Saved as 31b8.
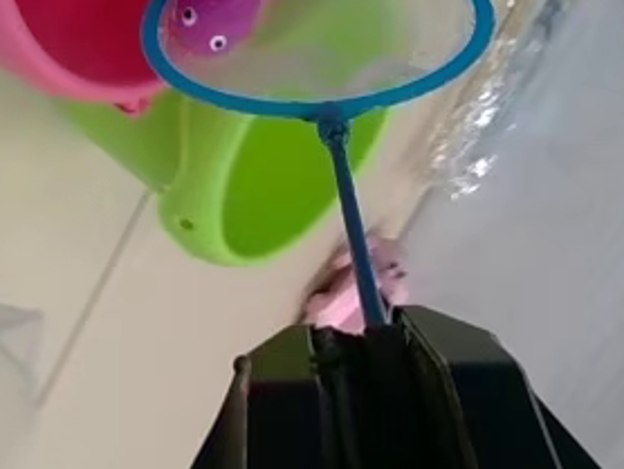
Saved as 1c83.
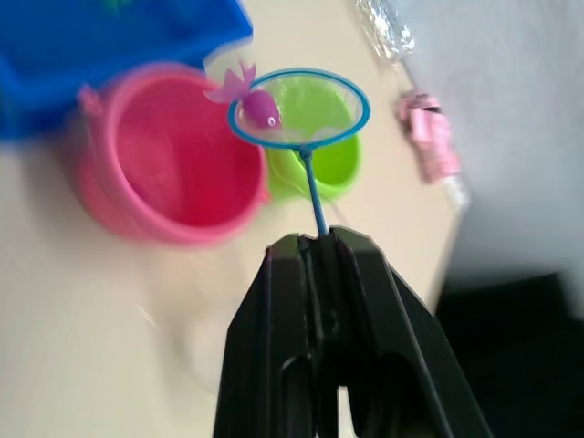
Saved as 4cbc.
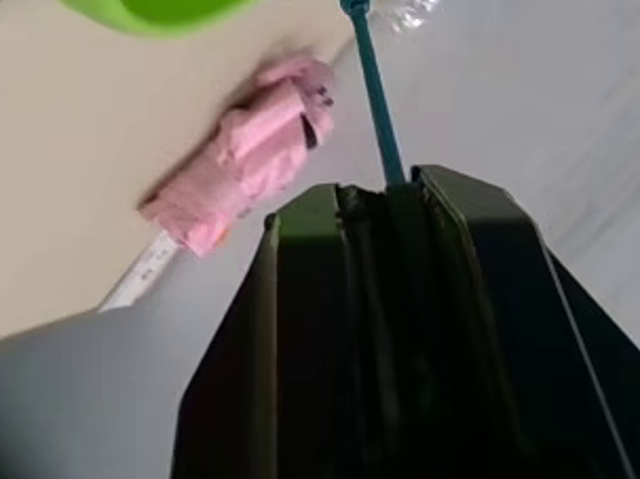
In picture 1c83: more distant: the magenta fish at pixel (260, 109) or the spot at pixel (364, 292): The magenta fish at pixel (260, 109).
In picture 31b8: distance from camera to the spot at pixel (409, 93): 19 cm.
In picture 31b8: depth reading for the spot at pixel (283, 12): 20 cm.
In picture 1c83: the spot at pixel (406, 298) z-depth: 6 cm.
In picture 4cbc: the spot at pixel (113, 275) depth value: 71 cm.
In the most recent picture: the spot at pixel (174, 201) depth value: 62 cm.
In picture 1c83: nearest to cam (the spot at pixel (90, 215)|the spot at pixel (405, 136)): The spot at pixel (90, 215).
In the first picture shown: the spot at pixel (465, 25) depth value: 20 cm.
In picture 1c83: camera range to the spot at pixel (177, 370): 29 cm.
